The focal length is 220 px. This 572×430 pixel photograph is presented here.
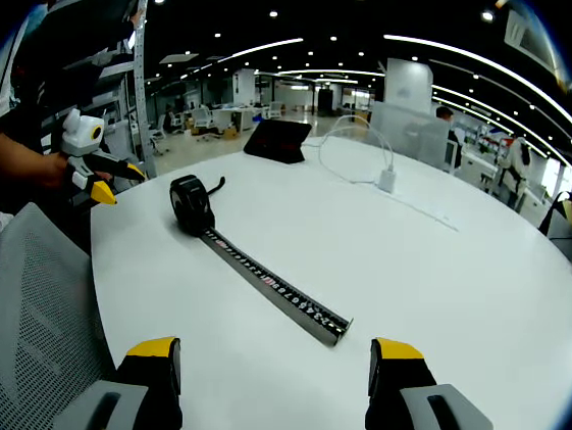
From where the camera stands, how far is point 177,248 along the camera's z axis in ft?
0.943

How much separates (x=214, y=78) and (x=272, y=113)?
2090 mm

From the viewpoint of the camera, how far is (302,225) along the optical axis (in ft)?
1.140

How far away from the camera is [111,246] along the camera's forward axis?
28.4 cm

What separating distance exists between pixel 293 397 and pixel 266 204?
32.3 centimetres

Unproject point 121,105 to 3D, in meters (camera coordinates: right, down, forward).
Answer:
(-1.138, -0.812, 1.054)

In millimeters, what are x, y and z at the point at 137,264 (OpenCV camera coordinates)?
(-217, 67, 254)

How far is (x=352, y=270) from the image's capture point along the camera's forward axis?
264 millimetres

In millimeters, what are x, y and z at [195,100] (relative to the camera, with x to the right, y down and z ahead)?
(-2402, -3163, 4914)

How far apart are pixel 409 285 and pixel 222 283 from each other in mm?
239

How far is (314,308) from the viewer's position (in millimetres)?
201

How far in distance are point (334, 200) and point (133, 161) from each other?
3.730 ft

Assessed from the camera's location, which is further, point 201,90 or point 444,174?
point 201,90

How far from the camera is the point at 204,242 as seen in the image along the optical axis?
303 millimetres

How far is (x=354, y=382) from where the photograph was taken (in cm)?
14.1

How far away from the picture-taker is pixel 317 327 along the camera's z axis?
7.26 inches

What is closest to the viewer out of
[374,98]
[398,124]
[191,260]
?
[191,260]

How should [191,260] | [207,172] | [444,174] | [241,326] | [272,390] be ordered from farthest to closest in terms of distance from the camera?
[444,174], [207,172], [191,260], [241,326], [272,390]

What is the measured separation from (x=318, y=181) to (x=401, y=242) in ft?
0.832

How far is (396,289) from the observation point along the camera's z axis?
0.235 metres

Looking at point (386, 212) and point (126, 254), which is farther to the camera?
point (386, 212)

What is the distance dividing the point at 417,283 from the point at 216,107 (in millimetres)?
5671

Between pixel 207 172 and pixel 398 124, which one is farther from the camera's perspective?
pixel 398 124
